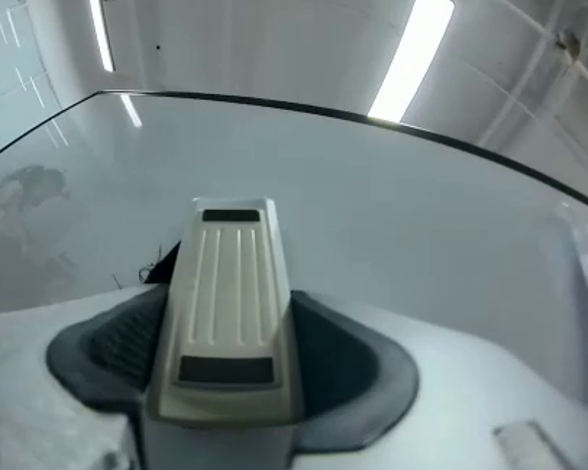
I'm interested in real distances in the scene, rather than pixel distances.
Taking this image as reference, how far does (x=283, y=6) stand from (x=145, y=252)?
2367mm

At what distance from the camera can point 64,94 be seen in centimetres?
191.3

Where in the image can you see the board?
(465, 233)

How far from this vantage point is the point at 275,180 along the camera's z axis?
203mm

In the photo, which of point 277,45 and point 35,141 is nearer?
point 35,141

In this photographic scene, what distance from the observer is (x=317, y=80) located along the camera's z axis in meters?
1.891

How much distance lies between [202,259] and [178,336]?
36 mm

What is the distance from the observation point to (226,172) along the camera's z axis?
0.205 metres

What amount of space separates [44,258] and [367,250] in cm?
26.8

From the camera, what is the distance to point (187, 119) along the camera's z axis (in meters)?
0.279

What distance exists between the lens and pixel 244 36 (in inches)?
64.68

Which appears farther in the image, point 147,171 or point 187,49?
point 187,49

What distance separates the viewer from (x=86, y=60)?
1890mm

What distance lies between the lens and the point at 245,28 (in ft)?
5.130

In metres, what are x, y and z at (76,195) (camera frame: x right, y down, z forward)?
(-0.234, -0.030, 0.162)

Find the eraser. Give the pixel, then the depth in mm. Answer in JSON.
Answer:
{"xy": [229, 297], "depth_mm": 91}

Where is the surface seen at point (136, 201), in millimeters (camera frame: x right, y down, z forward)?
(-146, -26, 170)

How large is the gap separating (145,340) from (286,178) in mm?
174

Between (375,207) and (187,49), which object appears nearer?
(375,207)
